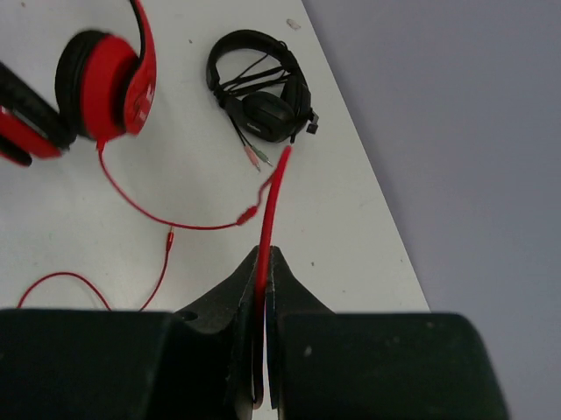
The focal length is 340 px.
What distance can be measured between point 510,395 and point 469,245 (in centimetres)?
27.3

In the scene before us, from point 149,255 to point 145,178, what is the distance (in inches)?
4.09

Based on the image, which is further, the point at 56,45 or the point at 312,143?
the point at 312,143

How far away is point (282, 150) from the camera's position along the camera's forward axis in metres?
0.582

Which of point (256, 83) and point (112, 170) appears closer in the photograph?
point (112, 170)

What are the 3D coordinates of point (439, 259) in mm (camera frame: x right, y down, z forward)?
(292, 82, 628)

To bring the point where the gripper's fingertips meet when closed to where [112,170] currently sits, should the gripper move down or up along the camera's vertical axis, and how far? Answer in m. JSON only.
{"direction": "up", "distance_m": 0.075}

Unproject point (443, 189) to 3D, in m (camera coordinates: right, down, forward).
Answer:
(0.281, -0.044, 0.587)

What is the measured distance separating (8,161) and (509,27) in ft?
2.124

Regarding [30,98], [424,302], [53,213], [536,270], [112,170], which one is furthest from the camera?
[424,302]

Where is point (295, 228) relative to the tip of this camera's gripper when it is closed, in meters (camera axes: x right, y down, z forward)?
(0.031, 0.006, 0.406)

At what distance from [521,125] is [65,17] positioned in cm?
64.4

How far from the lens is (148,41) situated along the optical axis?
289 mm

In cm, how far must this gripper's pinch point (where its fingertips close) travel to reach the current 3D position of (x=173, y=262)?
33.1

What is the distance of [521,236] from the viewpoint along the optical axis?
50.9cm

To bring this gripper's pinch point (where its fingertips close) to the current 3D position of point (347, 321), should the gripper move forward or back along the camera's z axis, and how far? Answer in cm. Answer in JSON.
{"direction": "back", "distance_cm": 11.5}

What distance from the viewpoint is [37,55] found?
1.410 ft

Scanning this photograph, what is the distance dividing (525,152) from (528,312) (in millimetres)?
250

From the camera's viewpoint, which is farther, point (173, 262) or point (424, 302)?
point (424, 302)

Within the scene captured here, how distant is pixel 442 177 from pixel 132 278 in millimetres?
506

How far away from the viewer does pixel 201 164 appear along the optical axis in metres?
0.503

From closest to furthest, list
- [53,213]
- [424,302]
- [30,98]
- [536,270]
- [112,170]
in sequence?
[30,98] < [53,213] < [112,170] < [536,270] < [424,302]

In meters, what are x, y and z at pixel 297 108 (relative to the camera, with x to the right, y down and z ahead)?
(0.026, -0.165, 0.528)

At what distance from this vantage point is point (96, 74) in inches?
10.06

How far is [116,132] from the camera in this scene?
0.294 m

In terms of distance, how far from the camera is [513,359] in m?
0.567

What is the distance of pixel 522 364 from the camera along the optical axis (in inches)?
21.95
